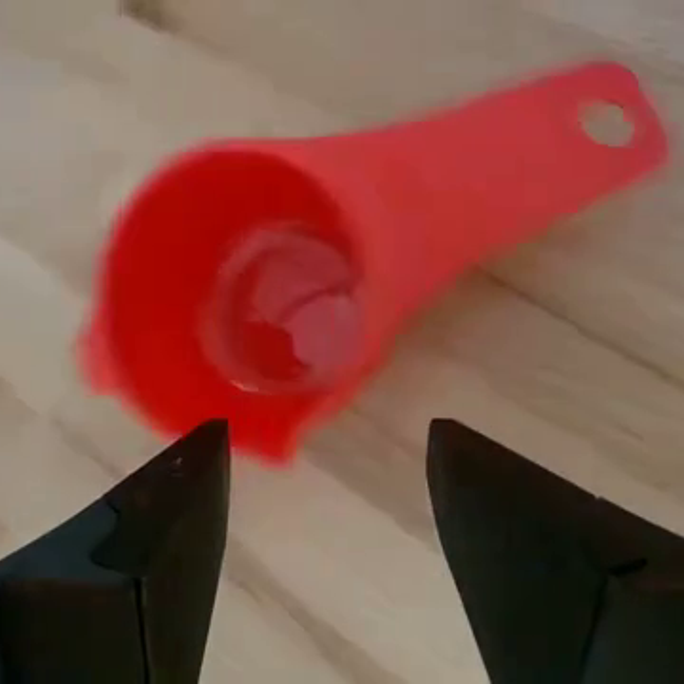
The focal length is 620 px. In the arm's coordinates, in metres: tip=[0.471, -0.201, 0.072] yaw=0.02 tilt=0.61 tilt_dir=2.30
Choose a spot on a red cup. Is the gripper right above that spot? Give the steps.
Red cup: pixel (287, 240)
Spot straight below the gripper: (419, 438)
Gap right in the image: about -0.033 m
Gap up in the image: about 0.057 m
Image right, in the arm's axes = (cos(yaw), sin(yaw)) = (cos(0.02), sin(0.02)) = (1.000, 0.020)
Image up, in the arm's axes = (-sin(yaw), cos(yaw)) = (-0.020, 1.000)
Move = gap right * image right + gap up * image up = -0.033 * (1.000, 0.020) + 0.057 * (-0.020, 1.000) = (-0.034, 0.056) m
Target = tip + move = (0.471, -0.201) + (-0.034, 0.056) = (0.437, -0.145) m
Length of the move = sqrt((-0.034)^2 + 0.056^2) = 0.066 m
Lined up (within 0.02 m)? 0.066 >= 0.02, so no
